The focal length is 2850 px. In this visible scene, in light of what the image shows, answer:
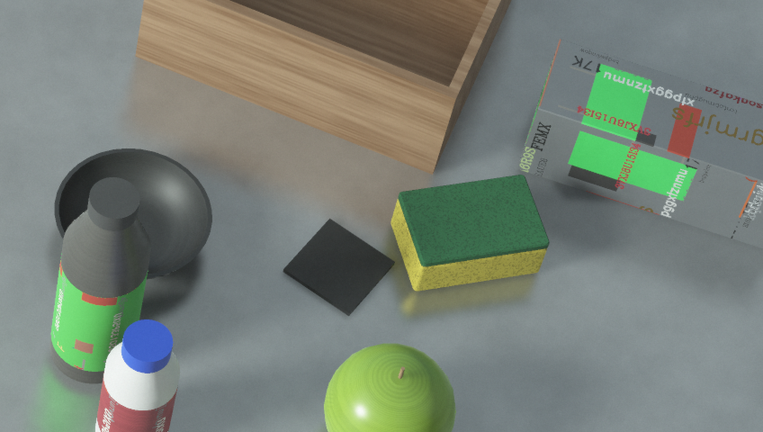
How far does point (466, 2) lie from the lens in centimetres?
203.6

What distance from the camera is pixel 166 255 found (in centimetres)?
186.7

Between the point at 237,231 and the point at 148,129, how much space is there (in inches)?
3.93

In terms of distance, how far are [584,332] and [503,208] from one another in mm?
98

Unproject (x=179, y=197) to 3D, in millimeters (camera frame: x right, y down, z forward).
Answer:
(-134, -12, 1886)

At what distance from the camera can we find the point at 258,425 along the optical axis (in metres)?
1.811

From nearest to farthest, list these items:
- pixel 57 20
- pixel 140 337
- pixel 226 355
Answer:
pixel 140 337 < pixel 226 355 < pixel 57 20

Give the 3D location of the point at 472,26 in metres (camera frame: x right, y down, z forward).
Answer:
(0.065, -0.134, 2.024)

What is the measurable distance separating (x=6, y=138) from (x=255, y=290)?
0.200 m

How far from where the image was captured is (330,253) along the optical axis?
1892 mm

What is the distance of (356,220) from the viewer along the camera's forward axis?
1.915 m

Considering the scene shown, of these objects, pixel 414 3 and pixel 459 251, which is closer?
pixel 459 251

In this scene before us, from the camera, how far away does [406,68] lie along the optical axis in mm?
1993

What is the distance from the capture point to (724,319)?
6.294 ft

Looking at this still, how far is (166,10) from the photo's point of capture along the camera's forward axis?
1913mm

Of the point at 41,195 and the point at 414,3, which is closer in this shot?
the point at 41,195
